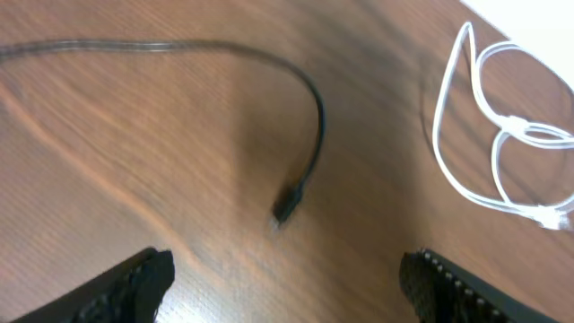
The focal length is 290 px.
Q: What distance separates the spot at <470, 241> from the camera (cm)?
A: 24.3 centimetres
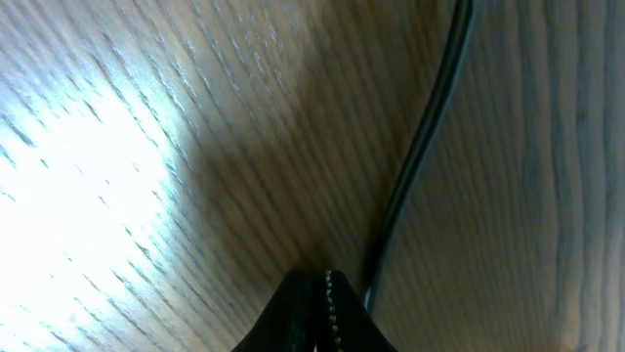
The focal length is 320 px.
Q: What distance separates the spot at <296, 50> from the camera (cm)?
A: 7.4 centimetres
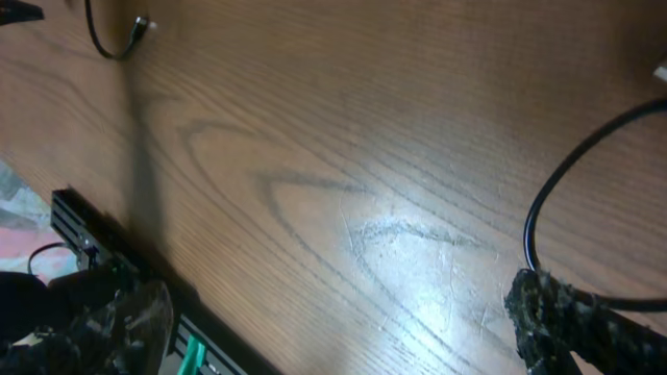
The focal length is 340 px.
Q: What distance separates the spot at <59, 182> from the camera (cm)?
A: 50.7 centimetres
